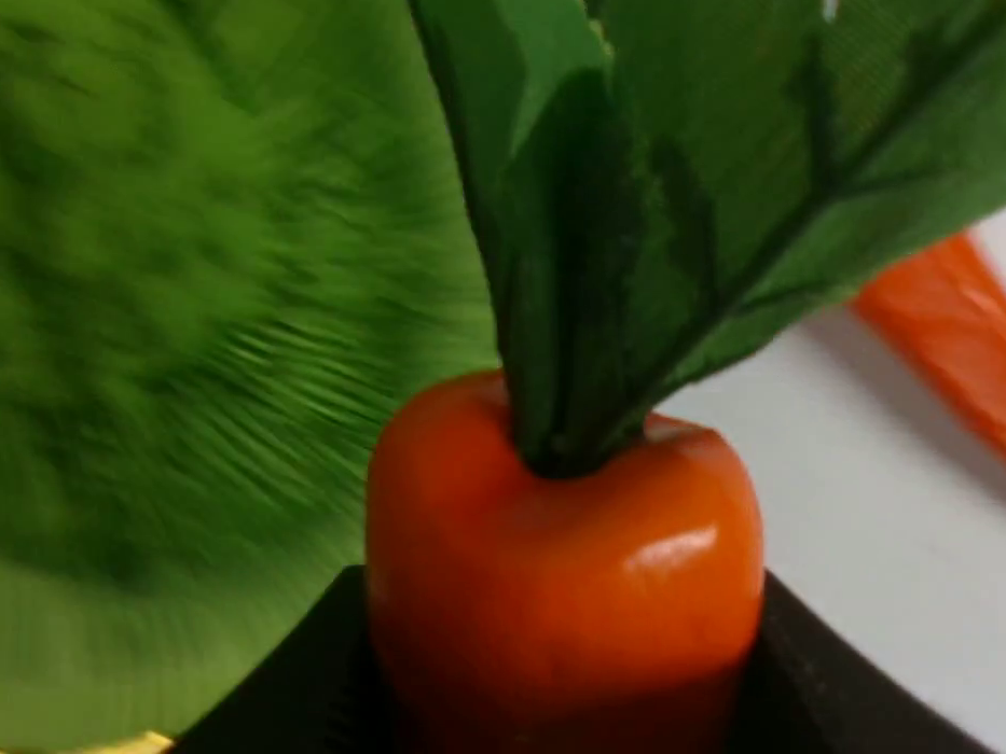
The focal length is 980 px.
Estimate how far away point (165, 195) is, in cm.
24.1
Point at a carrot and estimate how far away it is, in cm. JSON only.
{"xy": [566, 590], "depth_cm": 7.7}
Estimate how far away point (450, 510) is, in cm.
8.2
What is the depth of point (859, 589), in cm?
25.9
